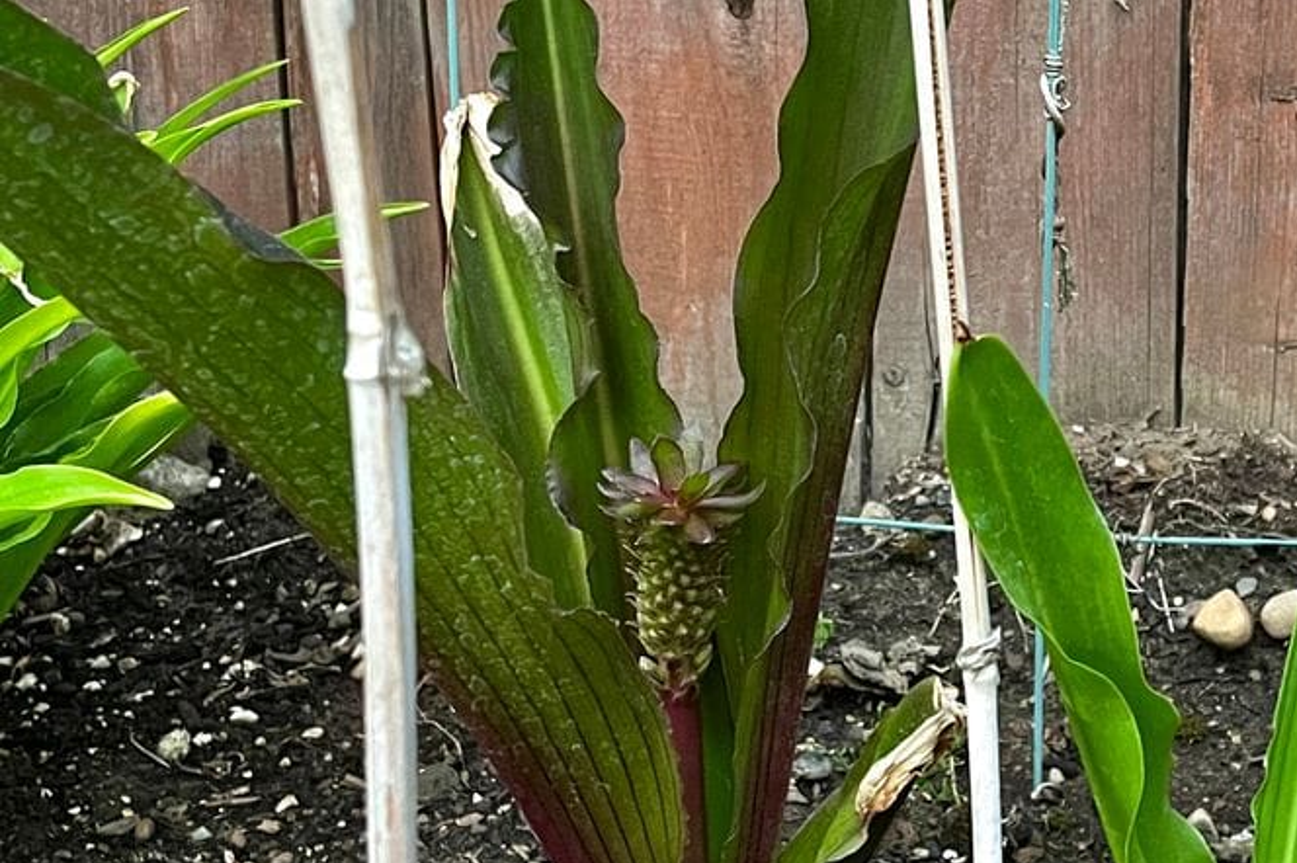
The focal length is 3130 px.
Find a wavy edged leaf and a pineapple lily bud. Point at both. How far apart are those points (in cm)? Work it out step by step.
Wavy edged leaf: at (872, 69), depth ≈ 106.5 cm
Pineapple lily bud: at (672, 549), depth ≈ 104.4 cm
Gap in the image plane ≈ 17.5 cm
Depth gap = 106.5 − 104.4 = 2.1 cm
Total distance = √(gap in the image plane² + depth gap²) = √(17.5² + 2.1²) = 17.6 cm
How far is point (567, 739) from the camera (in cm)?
107.0
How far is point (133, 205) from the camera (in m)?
0.934
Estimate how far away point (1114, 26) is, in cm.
157.9
